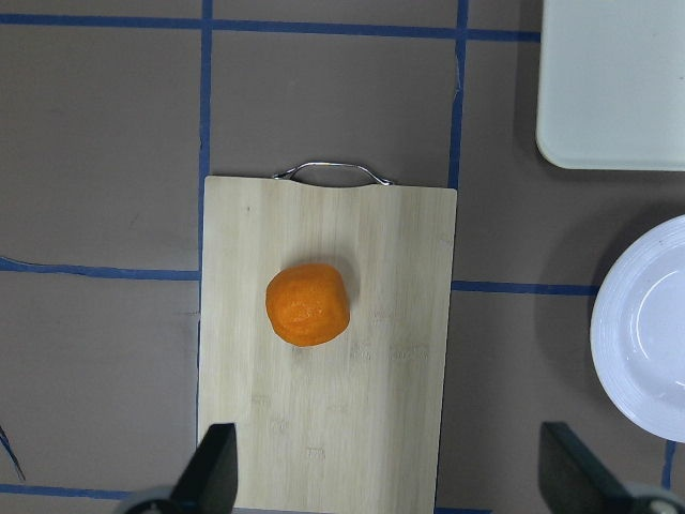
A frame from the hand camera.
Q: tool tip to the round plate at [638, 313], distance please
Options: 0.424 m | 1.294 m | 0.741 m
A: 0.424 m
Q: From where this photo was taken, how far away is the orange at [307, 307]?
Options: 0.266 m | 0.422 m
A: 0.422 m
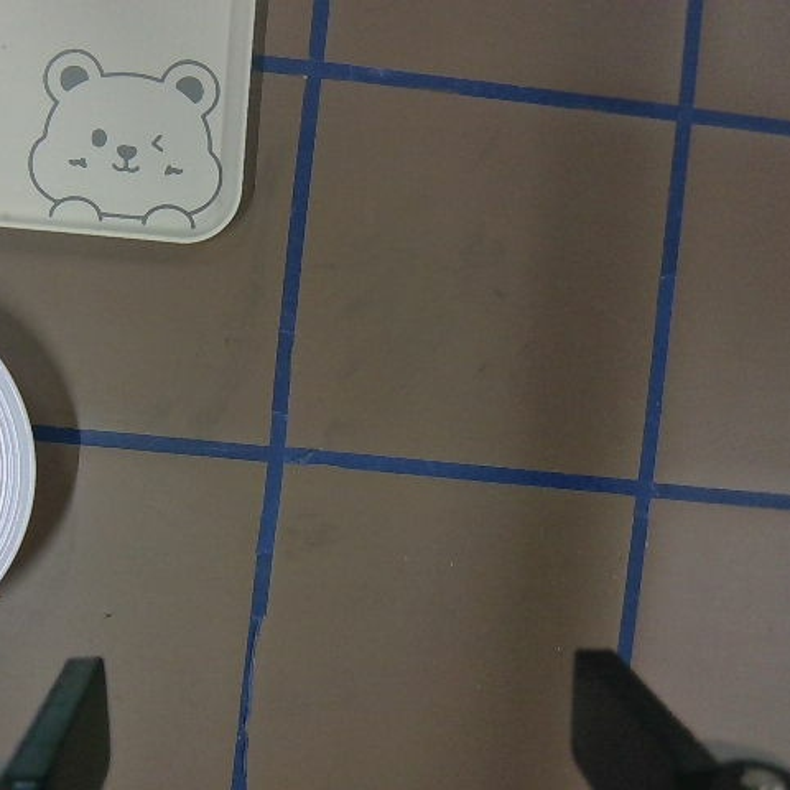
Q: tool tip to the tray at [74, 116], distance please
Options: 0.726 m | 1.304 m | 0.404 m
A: 0.404 m
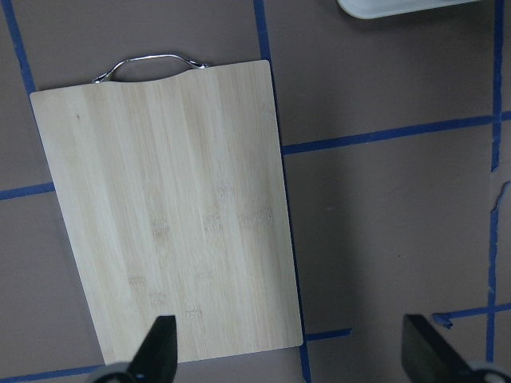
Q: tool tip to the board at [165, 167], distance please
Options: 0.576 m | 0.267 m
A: 0.267 m
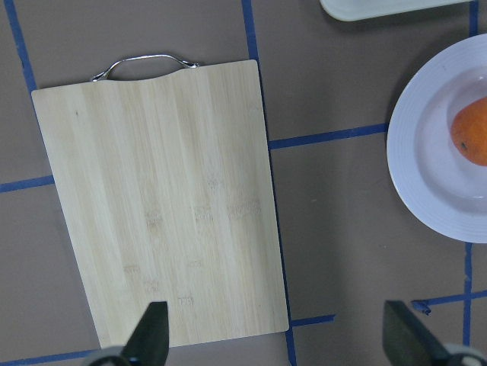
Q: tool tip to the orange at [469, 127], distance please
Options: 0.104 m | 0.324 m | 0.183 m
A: 0.324 m
